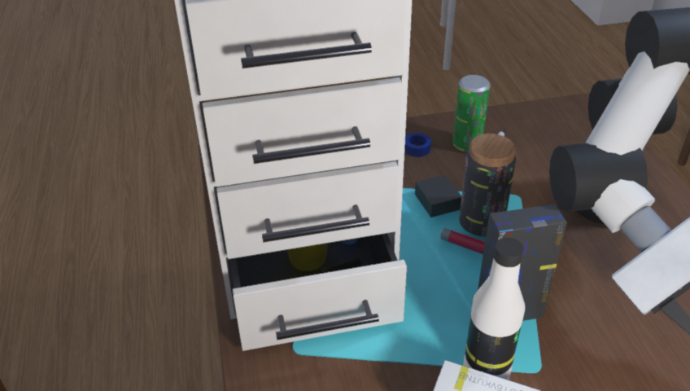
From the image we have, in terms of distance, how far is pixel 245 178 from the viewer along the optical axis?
33.33 inches

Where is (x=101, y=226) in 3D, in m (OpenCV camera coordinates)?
(-0.757, 0.097, 2.244)

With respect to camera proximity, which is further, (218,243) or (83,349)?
(83,349)

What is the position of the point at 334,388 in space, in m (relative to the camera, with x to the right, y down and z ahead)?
(-0.013, 0.246, 0.925)

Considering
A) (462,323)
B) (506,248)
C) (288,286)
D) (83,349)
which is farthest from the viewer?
(83,349)

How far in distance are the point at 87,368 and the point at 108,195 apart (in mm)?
690

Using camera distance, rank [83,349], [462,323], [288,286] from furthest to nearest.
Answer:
[83,349] → [462,323] → [288,286]

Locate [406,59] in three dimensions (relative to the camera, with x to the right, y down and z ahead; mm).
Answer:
(68, -152, 805)

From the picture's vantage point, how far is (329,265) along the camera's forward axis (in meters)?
1.08

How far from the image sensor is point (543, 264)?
3.059 ft

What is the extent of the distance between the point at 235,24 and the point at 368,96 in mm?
173

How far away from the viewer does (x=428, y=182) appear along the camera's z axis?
119.3 centimetres

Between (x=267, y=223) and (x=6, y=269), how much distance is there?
5.010 feet

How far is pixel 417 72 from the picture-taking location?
292.3 centimetres

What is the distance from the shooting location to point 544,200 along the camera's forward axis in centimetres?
119.9

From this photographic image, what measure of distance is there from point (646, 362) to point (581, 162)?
0.927 ft

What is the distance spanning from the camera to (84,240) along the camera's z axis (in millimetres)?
2198

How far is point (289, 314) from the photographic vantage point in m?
0.93

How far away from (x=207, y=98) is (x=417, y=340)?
44.1 cm

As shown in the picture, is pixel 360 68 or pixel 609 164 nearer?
pixel 360 68

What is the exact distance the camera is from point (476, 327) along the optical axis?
2.787 ft

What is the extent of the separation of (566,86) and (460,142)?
170.7 centimetres

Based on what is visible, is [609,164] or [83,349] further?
[83,349]
